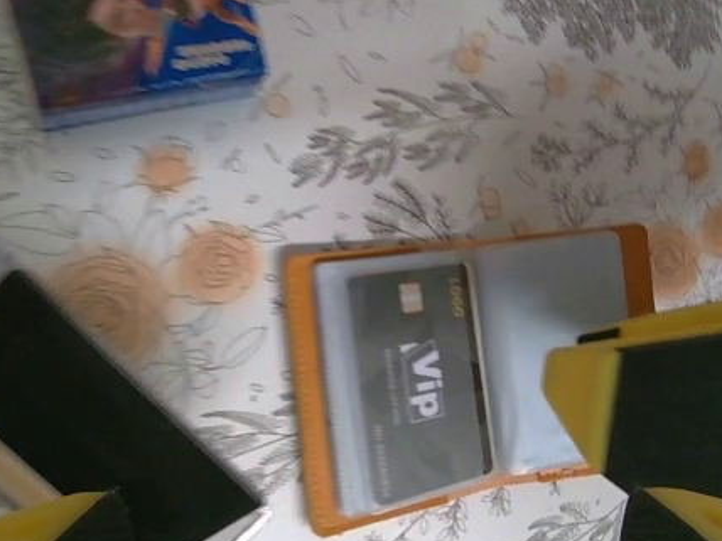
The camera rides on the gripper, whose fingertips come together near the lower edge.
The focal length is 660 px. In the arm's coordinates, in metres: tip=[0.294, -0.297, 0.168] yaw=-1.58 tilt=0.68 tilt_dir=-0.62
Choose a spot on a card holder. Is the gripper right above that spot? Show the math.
Card holder: pixel (307, 381)
Going straight down, the gripper lands at: (195, 415)
Error right in the image ≈ 0.040 m
Error up in the image ≈ 0.010 m
Image right, in the arm's axes = (cos(yaw), sin(yaw)) = (cos(-1.58), sin(-1.58)) = (-0.009, -1.000)
Image up, in the arm's axes = (-sin(yaw), cos(yaw)) = (1.000, -0.009)
Move = error right · image right + error up · image up = 0.040 · (-0.009, -1.000) + 0.010 · (1.000, -0.009) = (0.010, -0.040) m
Target = tip + move = (0.294, -0.297) + (0.010, -0.040) = (0.304, -0.337) m
Length of the move = √(0.010² + (-0.040)²) = 0.041 m
Lined up (within 0.02 m)? 0.041 ≥ 0.02, so no
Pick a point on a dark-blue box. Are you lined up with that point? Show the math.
Dark-blue box: pixel (130, 26)
Going straight down, the gripper lands at: (195, 415)
Error right in the image ≈ -0.026 m
Error up in the image ≈ 0.123 m
Image right, in the arm's axes = (cos(yaw), sin(yaw)) = (cos(-1.58), sin(-1.58)) = (-0.009, -1.000)
Image up, in the arm's axes = (-sin(yaw), cos(yaw)) = (1.000, -0.009)
Move = error right · image right + error up · image up = -0.026 · (-0.009, -1.000) + 0.123 · (1.000, -0.009) = (0.123, 0.025) m
Target = tip + move = (0.294, -0.297) + (0.123, 0.025) = (0.417, -0.272) m
Length of the move = √(0.123² + 0.025²) = 0.126 m
Lined up (within 0.02 m)? 0.126 ≥ 0.02, so no
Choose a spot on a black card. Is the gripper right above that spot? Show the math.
Black card: pixel (71, 398)
Going straight down, the gripper lands at: (195, 415)
Error right in the image ≈ -0.040 m
Error up in the image ≈ 0.012 m
Image right, in the arm's axes = (cos(yaw), sin(yaw)) = (cos(-1.58), sin(-1.58)) = (-0.009, -1.000)
Image up, in the arm's axes = (-sin(yaw), cos(yaw)) = (1.000, -0.009)
Move = error right · image right + error up · image up = -0.040 · (-0.009, -1.000) + 0.012 · (1.000, -0.009) = (0.012, 0.040) m
Target = tip + move = (0.294, -0.297) + (0.012, 0.040) = (0.306, -0.257) m
Length of the move = √(0.012² + 0.040²) = 0.042 m
Lined up (within 0.02 m)? 0.042 ≥ 0.02, so no
